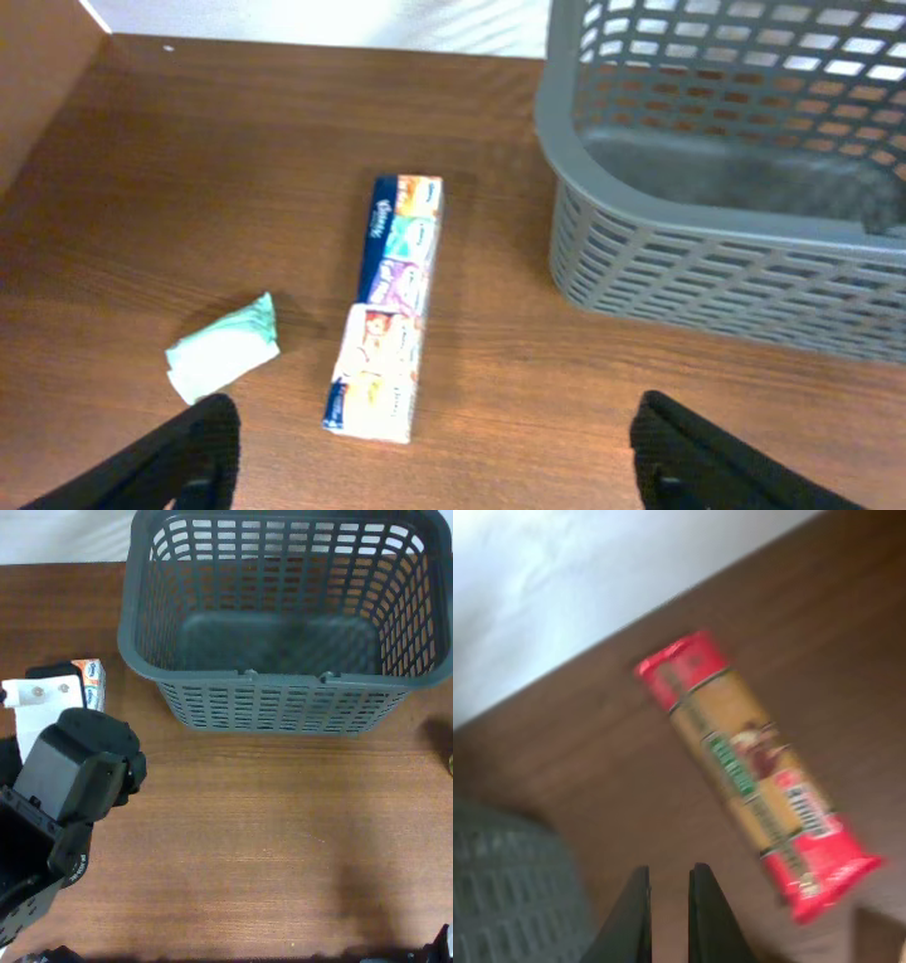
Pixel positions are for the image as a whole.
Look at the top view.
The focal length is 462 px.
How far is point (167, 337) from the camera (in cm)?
49.3
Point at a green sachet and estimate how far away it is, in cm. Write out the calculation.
Position in the image: (224, 348)
Edge pixels: (211, 324), (241, 376)
Size in pixels = sqrt((241 - 211)**2 + (376 - 324)**2) = 60 px
Physical size ~ 6.0 cm
Distance from the camera = focal length * physical size / size in pixels = 462 * 6.0 / 60 = 46.2 cm
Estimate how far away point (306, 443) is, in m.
0.443
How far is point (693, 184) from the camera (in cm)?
51.1
